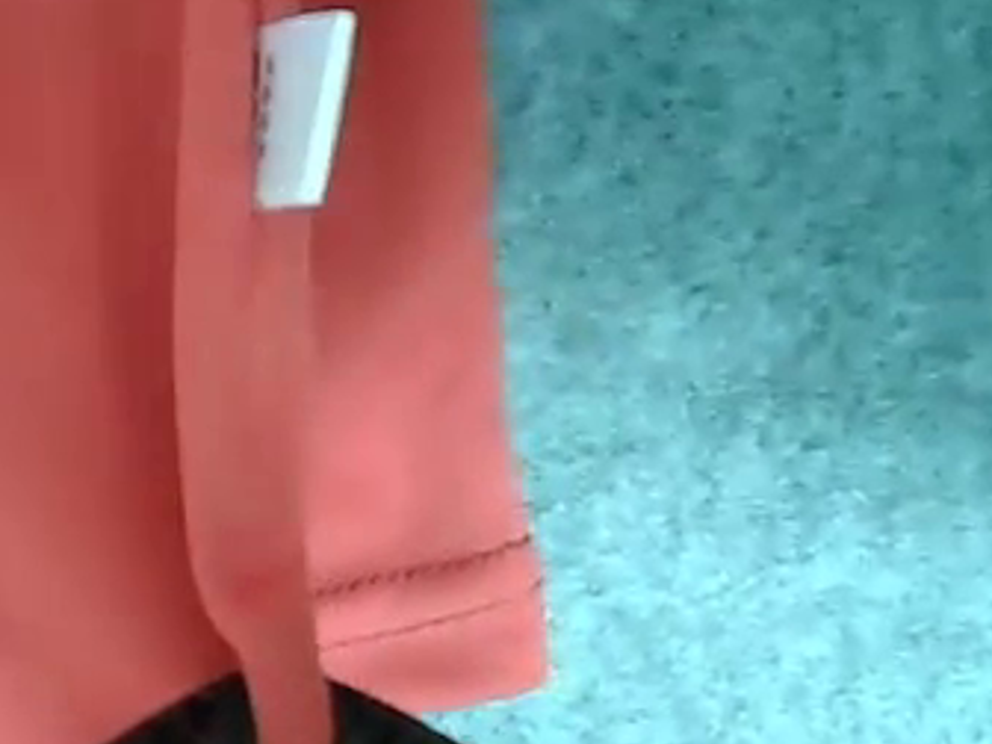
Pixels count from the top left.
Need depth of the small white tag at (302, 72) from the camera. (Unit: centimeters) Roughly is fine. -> 12 centimeters
